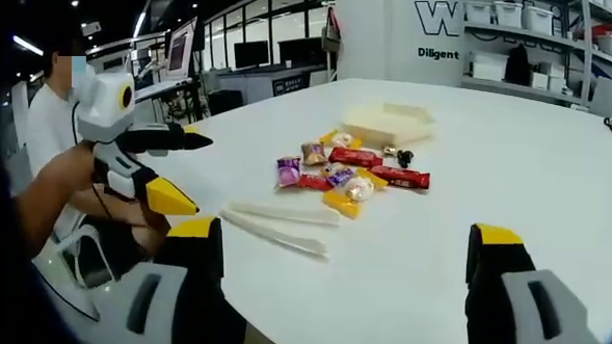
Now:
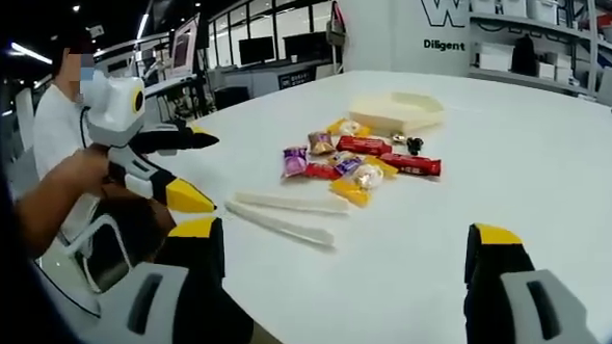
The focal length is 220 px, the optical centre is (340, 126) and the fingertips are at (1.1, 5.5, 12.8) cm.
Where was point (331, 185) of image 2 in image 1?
[324, 196]
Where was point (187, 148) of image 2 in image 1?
[178, 148]
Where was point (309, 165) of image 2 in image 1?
[302, 176]
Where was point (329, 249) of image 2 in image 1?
[322, 259]
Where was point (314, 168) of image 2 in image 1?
[307, 180]
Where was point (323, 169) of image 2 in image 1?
[316, 181]
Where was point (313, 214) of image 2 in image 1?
[306, 225]
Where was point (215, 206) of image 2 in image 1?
[198, 209]
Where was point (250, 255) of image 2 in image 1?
[245, 262]
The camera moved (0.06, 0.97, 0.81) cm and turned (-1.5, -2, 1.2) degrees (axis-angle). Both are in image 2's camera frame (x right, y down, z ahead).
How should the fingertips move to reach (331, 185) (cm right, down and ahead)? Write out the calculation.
In image 1: (324, 196)
Lens distortion: small
Corrected for the turn = (324, 196) rotated by (1.5, 2, -1.2) degrees = (333, 190)
Shift in y = 190 − 185 = 5 px, too small to triangulate
Depth by eye ≈ 25.1 cm
Right of the camera ≈ -1.0 cm
Down from the camera ≈ 6.9 cm
Offset = (right, down, depth) − fingertips = (-1.0, 6.9, 25.1) − (1.1, 5.5, 12.8) = (-2.1, 1.4, 12.3) cm
Between the fingers? no
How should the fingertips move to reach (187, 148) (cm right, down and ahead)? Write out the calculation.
In image 1: (178, 148)
Lens distortion: too large to triangulate
Depth by eye ≈ 25.9 cm
Right of the camera ≈ -21.9 cm
Down from the camera ≈ 3.1 cm
Offset = (right, down, depth) − fingertips = (-21.9, 3.1, 25.9) − (1.1, 5.5, 12.8) = (-23.0, -2.4, 13.1) cm
Between the fingers? no
